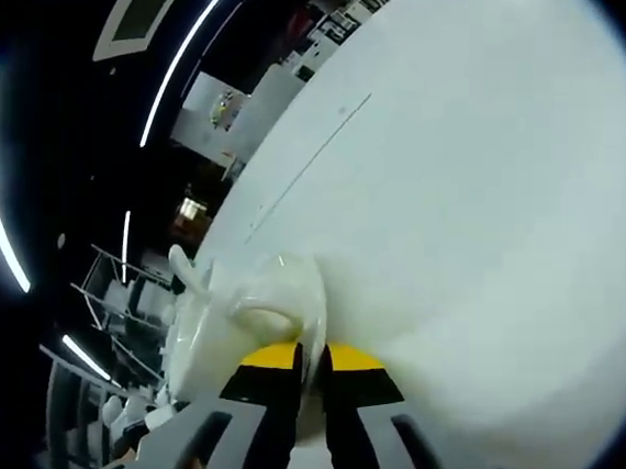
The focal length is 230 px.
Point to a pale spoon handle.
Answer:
(187, 271)

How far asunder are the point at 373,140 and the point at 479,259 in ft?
0.47

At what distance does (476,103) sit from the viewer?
10.3 cm

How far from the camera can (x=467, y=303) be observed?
2.98 inches

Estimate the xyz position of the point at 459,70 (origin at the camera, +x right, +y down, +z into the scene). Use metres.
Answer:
(0.117, -0.130, 0.122)

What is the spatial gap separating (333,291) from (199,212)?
18.538ft

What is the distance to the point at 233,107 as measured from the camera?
10.773ft

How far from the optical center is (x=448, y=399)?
6.1 centimetres

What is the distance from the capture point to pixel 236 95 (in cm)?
317.3

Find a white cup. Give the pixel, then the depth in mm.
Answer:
[265, 315], 130 mm

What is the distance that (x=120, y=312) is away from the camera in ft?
5.62

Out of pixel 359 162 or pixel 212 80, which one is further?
pixel 212 80

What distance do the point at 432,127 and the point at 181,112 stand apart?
225.90 inches

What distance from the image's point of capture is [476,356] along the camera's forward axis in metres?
0.06

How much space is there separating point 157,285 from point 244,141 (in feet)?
7.25

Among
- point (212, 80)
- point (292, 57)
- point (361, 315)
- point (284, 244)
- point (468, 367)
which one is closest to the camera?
point (468, 367)

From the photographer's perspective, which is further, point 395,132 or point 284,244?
point 284,244

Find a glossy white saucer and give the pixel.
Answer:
[308, 299]

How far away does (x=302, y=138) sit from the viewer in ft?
1.22

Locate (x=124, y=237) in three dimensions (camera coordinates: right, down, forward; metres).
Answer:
(-4.570, 0.078, 4.274)
